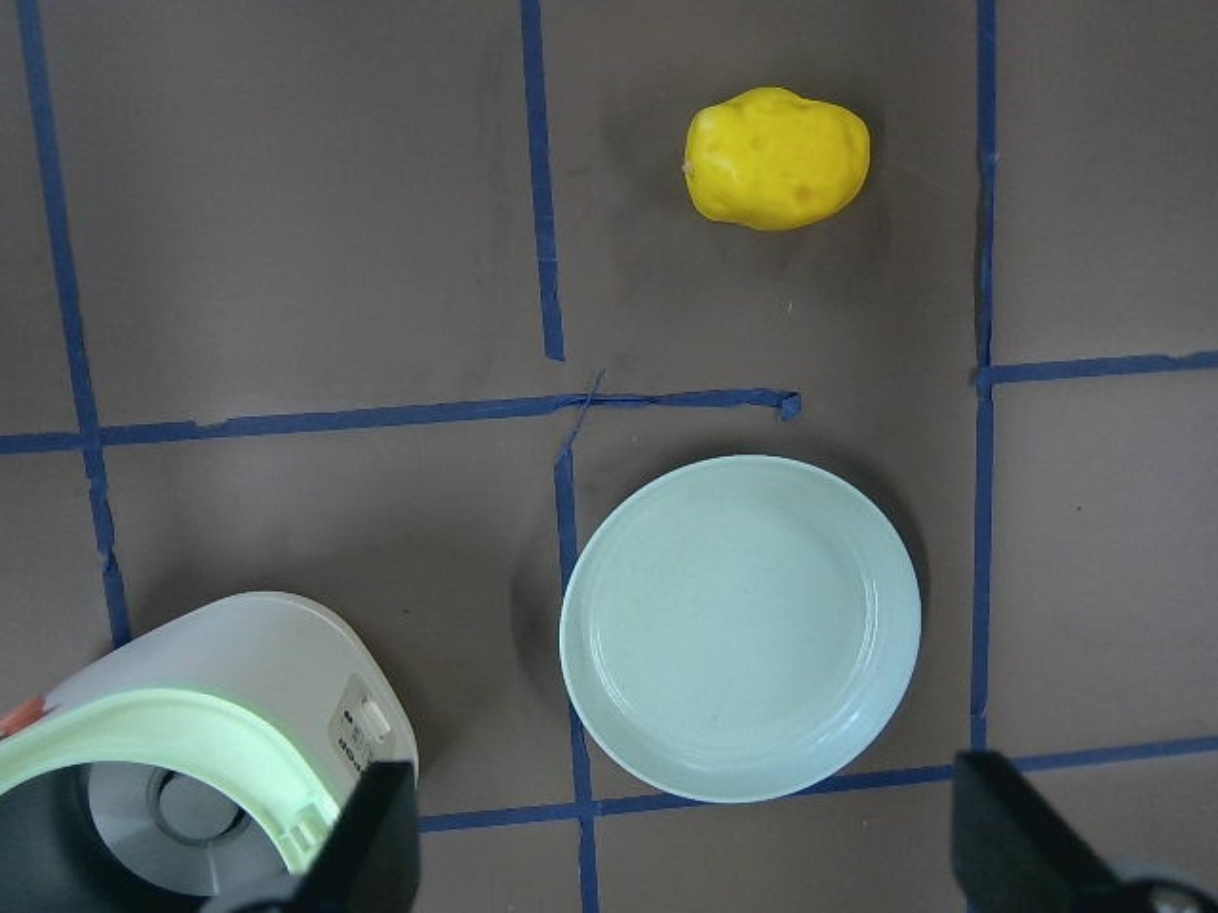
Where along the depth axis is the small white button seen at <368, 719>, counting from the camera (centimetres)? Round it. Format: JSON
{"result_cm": 41}
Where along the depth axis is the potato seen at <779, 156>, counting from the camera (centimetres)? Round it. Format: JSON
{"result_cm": 41}
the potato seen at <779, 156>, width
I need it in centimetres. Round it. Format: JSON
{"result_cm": 9}
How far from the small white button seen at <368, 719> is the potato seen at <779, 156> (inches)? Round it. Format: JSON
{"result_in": 13}
